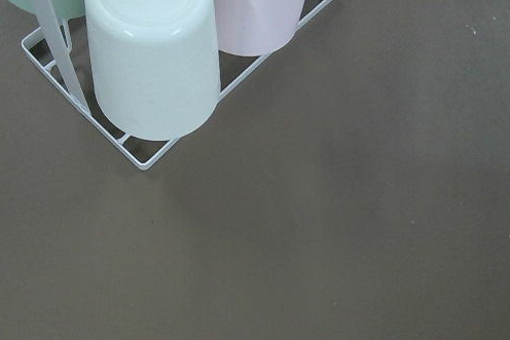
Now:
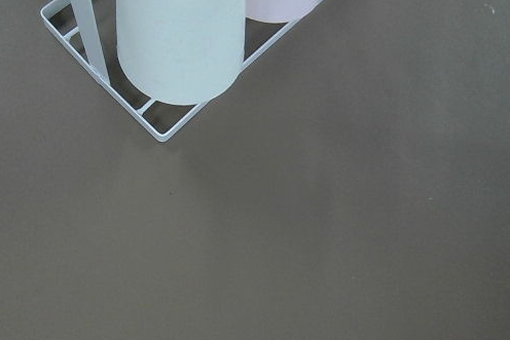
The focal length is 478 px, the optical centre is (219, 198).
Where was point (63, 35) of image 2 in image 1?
[43, 65]
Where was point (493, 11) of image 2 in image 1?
[474, 33]
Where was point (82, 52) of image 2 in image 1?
[62, 83]
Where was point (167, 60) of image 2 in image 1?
[139, 100]
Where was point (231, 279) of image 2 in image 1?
[214, 307]
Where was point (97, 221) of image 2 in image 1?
[78, 251]
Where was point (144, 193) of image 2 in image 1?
[126, 222]
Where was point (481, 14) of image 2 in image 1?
[463, 36]
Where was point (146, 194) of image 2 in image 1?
[128, 223]
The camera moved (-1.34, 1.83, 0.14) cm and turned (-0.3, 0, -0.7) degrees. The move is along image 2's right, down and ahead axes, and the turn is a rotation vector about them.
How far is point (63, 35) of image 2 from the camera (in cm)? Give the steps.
Match in image 1: (43, 65)
Lens distortion: small
Without the rotation = (43, 65) rotated by (0.3, 0, 0.7) degrees = (44, 60)
Parallax in y = 60 − 35 = 25 px
Pixels from centre = 60 − 198 = -138 px
Depth = (focal length × move down − pixels from centre × move ahead) / parallax = (478 × 1.83 − (-138) × 0.14) / 25 = (874.74 − (-19.32)) / 25 = 894.06 / 25 = 35.8 cm
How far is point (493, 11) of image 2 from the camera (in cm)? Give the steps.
Match in image 1: (474, 33)
Lens distortion: small
Without the rotation = (474, 33) rotated by (0.3, 0, 0.7) degrees = (476, 33)
Parallax in y = 33 − 11 = 22 px
Pixels from centre = 33 − 198 = -165 px
Depth = (focal length × move down − pixels from centre × move ahead) / parallax = (478 × 1.83 − (-165) × 0.14) / 22 = (874.74 − (-23.1)) / 22 = 897.84 / 22 = 40.8 cm
